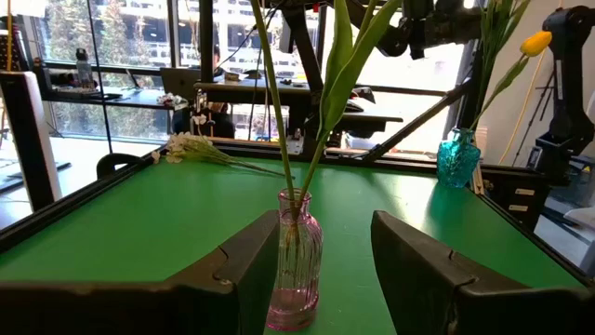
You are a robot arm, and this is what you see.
**Question:** Along the viewing direction, how far away is the vase near (459, 154)? [cm]
**Answer:** 67.0 cm

**Question:** In the real world, how long is the vase near (459, 154)? [cm]
**Answer:** 13.4 cm

